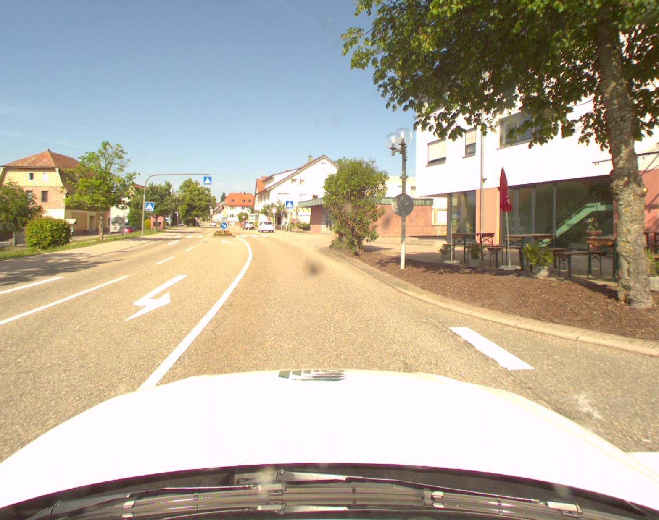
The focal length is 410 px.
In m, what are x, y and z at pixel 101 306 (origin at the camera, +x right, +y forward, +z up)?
(-3.93, 6.90, -0.77)

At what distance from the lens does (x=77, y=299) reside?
745 centimetres

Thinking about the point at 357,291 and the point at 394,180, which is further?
the point at 394,180

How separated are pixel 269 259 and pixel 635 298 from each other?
11.4 meters

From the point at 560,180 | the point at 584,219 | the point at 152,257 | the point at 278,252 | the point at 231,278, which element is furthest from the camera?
the point at 584,219

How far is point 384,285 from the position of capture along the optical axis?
30.2ft

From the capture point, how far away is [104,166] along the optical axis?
82.7 feet

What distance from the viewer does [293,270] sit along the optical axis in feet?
38.5

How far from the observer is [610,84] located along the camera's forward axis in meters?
5.79

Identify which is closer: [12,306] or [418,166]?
[12,306]

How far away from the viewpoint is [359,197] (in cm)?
1524

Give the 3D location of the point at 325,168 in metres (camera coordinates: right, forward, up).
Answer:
(-0.92, 69.47, 15.75)

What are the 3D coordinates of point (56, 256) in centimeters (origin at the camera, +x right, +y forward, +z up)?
(-1098, 1582, 15)

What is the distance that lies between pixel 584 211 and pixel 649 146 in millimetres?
9128

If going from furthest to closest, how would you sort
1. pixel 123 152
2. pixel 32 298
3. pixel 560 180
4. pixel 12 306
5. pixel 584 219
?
1. pixel 123 152
2. pixel 584 219
3. pixel 560 180
4. pixel 32 298
5. pixel 12 306

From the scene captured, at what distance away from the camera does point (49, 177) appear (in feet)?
197

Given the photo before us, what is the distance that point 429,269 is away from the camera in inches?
404

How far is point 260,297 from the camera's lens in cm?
764

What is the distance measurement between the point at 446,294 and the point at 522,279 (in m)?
1.50

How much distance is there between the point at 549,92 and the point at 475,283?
11.8ft

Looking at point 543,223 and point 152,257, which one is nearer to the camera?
point 152,257

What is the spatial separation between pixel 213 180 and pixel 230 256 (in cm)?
2615

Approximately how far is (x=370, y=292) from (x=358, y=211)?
23.7ft
